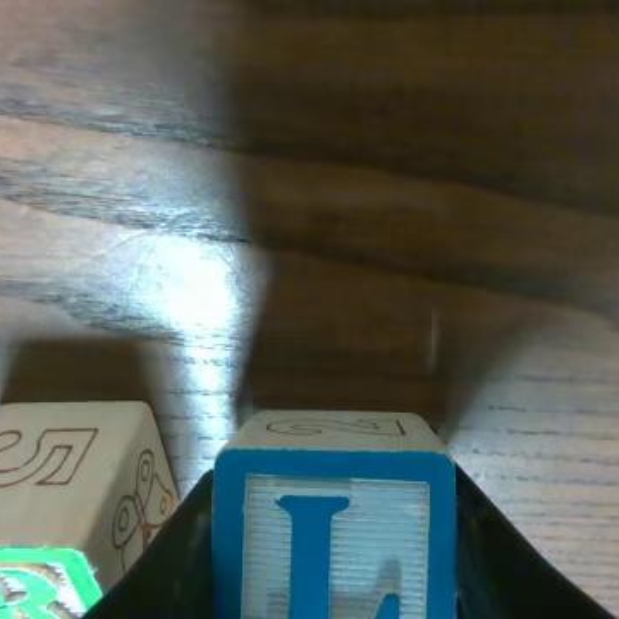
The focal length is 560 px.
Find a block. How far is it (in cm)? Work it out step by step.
Location: (334, 480)
Edges: (214, 514), (454, 514)
Size in pixels = 454 − 214 = 240 px
Physical size ≈ 3.1 cm
Depth = focal length × physical size / size in pixels = 560 × 3.1 / 240 = 7.2 cm
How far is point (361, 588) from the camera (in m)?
0.072
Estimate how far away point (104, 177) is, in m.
0.079
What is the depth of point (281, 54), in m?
0.069
